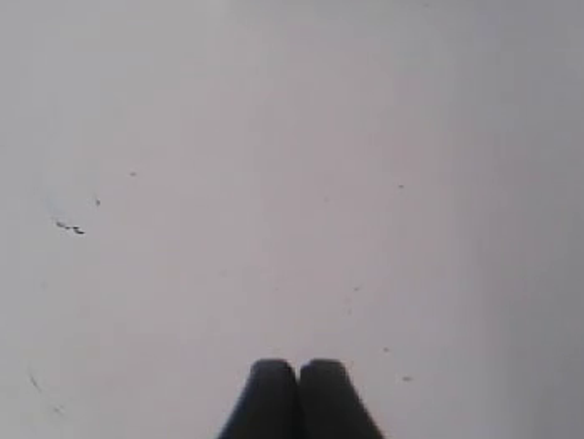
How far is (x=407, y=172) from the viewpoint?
0.37 m

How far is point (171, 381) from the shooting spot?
1.093ft

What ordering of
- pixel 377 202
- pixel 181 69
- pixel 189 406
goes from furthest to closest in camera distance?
pixel 181 69, pixel 377 202, pixel 189 406

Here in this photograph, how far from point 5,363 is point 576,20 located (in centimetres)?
31.2

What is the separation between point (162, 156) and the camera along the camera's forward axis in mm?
381

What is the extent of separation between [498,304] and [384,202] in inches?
2.59

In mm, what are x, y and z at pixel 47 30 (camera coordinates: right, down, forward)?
(-124, -96, 414)

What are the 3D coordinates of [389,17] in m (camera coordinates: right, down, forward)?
(0.049, -0.102, 0.415)

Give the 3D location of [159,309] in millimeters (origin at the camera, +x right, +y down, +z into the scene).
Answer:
(-56, 38, 347)

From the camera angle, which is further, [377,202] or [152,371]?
[377,202]

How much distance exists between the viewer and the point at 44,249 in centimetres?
36.0

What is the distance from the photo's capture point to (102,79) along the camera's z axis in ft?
1.31

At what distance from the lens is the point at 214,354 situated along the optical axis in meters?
0.34

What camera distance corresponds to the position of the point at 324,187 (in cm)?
37.1

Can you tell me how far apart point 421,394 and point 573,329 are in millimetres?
69

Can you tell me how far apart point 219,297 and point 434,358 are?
3.64 inches

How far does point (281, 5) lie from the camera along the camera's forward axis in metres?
0.42

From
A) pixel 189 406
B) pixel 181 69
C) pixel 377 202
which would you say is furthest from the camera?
pixel 181 69

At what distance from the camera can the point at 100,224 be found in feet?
1.20

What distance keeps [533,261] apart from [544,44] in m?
0.12

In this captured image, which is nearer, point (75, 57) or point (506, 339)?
point (506, 339)

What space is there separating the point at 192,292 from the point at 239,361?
0.04 metres
